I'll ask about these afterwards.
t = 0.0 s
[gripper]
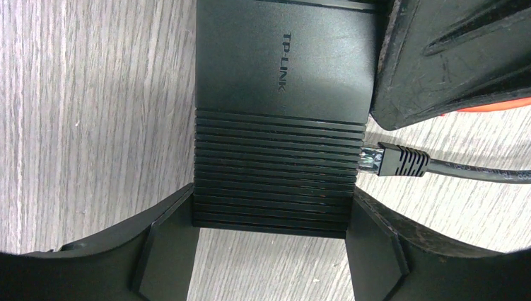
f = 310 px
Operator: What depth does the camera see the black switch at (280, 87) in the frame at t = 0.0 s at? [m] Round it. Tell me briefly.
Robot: It's about 0.11 metres away.
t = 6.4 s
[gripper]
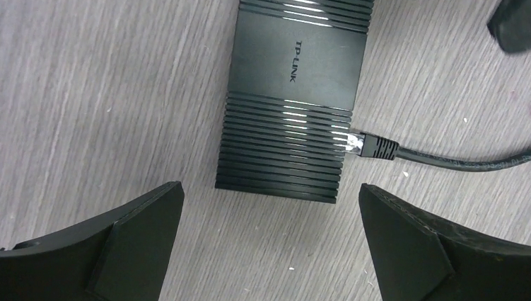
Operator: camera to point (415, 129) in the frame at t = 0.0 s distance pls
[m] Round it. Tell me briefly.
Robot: Estimated at 0.15 metres.
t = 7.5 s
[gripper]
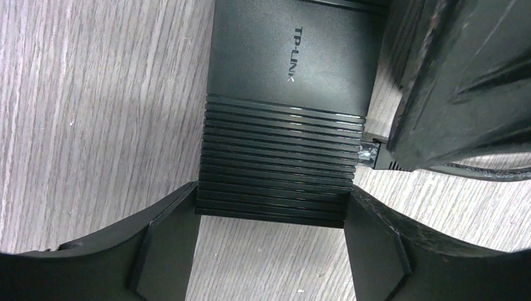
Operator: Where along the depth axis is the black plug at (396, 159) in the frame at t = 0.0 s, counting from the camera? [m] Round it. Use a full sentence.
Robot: The camera is 0.13 metres from the black plug at (396, 159) in the frame at t = 0.0 s.
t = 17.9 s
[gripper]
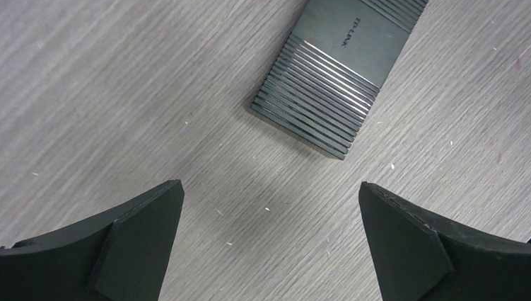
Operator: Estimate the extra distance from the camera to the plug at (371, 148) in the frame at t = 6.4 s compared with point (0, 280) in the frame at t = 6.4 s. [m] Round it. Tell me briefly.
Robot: 0.11 metres more distance.
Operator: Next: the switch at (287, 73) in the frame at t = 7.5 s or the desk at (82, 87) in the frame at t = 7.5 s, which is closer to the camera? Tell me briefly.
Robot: The nearer one is the switch.
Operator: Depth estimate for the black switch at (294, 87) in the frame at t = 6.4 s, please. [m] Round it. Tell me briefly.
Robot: Estimated at 0.15 metres.
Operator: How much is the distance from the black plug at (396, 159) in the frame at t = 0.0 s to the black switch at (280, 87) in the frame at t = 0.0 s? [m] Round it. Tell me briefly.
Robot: They're about 0.06 metres apart.
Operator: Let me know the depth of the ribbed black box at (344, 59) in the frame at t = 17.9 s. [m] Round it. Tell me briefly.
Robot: About 0.18 metres.
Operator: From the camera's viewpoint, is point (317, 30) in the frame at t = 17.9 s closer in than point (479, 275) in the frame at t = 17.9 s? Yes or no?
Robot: no
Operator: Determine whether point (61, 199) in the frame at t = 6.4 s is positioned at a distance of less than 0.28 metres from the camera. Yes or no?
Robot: yes
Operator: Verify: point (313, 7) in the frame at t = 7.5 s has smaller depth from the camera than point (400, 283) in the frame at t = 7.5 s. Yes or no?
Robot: no
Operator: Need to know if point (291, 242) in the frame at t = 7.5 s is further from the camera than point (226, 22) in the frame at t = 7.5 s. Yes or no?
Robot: yes
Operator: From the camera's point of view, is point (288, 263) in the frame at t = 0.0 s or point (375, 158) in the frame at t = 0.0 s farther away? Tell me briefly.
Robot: I think point (288, 263) in the frame at t = 0.0 s.
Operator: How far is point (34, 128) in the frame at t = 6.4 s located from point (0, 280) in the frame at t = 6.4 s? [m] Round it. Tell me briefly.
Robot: Somewhere around 0.15 metres.
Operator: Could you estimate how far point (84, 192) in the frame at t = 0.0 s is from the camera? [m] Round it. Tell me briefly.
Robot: Looks like 0.15 metres.
